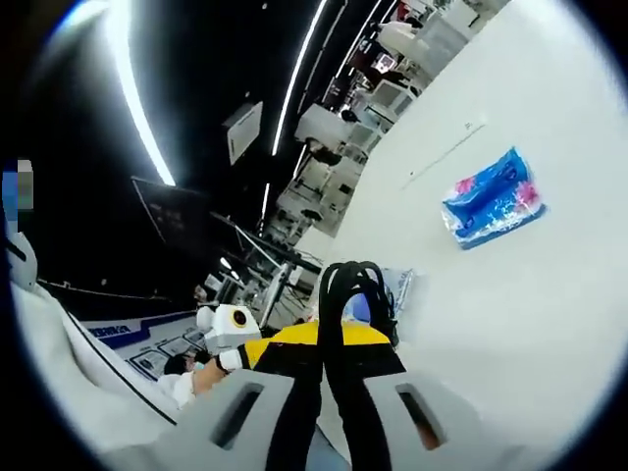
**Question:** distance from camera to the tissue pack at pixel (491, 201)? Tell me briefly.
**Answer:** That's 19 cm.

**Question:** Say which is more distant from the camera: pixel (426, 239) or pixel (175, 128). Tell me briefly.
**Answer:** pixel (175, 128)

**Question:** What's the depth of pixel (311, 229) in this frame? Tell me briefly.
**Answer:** Looks like 239 cm.

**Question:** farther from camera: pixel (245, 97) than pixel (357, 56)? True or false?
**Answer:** True

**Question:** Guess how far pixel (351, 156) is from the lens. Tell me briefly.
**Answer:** The depth is 364 cm.

